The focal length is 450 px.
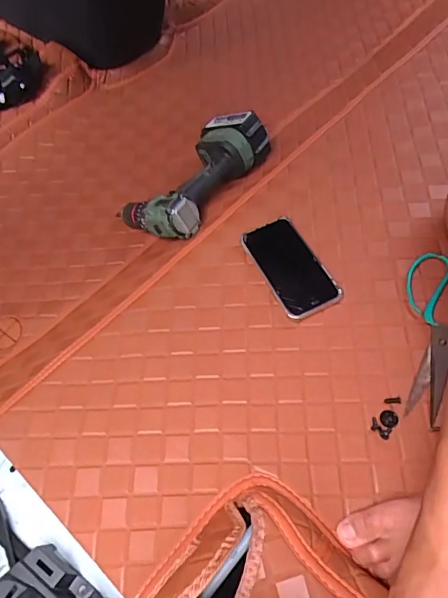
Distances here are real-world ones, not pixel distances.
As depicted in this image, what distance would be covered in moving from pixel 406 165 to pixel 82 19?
71.4cm

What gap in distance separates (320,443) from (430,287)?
0.245 m

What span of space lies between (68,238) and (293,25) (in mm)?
640

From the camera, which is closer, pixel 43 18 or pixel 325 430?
pixel 325 430

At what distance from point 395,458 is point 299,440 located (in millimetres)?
103

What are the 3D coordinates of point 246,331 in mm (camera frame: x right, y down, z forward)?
(29, 41, 567)

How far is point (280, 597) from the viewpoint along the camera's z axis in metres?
0.393

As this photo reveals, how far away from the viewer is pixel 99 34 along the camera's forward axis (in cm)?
94.8

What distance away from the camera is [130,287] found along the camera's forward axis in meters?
0.640

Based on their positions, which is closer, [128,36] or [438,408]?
[438,408]

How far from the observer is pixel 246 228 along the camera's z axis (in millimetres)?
640

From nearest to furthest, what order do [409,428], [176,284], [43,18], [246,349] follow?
1. [409,428]
2. [246,349]
3. [176,284]
4. [43,18]

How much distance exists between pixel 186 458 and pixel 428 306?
34.2 cm

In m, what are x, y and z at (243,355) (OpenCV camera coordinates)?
(0.024, 0.070, 0.551)

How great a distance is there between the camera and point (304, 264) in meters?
0.587

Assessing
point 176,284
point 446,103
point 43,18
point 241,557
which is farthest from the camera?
point 43,18

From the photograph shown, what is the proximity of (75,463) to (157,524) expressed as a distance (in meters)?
0.115

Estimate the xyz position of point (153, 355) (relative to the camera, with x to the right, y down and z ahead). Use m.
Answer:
(-0.088, 0.071, 0.563)

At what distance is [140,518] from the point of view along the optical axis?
1.547 feet

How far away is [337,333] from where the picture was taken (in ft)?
1.821

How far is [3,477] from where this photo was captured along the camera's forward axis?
555 millimetres

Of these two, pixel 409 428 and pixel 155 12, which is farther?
pixel 155 12

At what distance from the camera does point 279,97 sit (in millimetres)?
955
